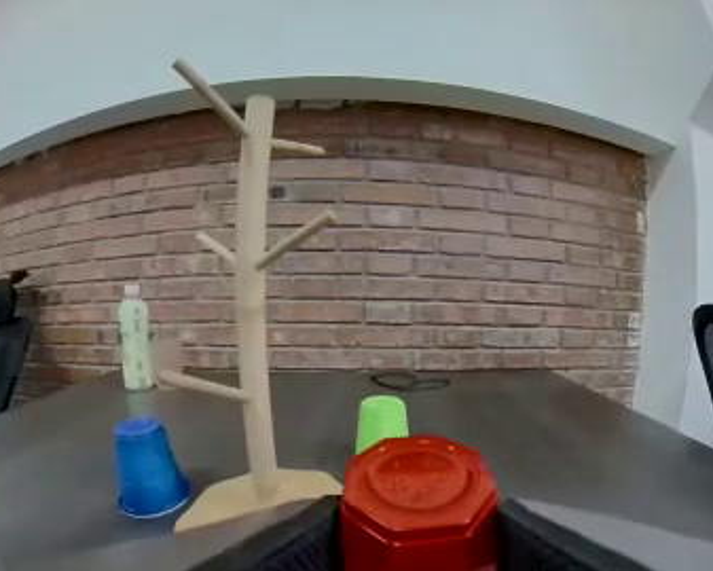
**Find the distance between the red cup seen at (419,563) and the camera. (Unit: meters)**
Around 0.064 m.

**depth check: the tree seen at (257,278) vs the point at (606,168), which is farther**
The point at (606,168).

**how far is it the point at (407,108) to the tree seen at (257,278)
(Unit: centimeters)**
Around 75.9 cm.

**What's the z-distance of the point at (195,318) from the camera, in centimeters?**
Around 81.3 cm.

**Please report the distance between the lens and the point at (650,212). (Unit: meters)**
Around 0.728 m.

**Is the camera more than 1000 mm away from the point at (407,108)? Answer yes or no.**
No.

